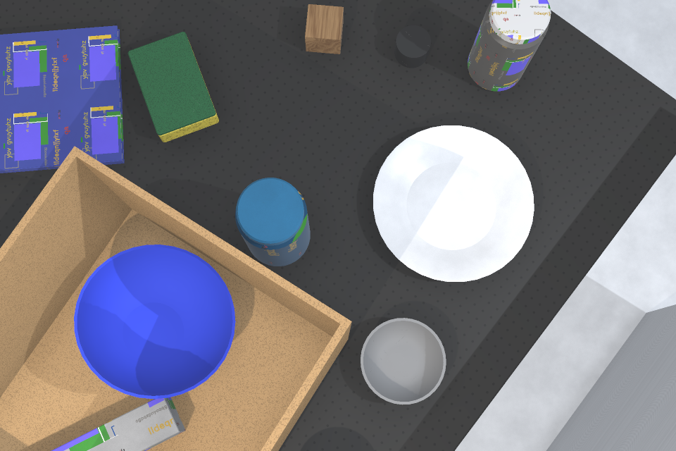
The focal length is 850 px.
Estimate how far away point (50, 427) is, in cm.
93.4
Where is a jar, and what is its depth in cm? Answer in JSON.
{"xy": [507, 41], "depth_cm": 88.9}
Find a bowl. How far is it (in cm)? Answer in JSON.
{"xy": [154, 321], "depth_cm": 94.6}
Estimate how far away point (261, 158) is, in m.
1.001
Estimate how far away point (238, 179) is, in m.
0.996
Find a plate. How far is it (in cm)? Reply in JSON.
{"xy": [453, 204], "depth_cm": 98.6}
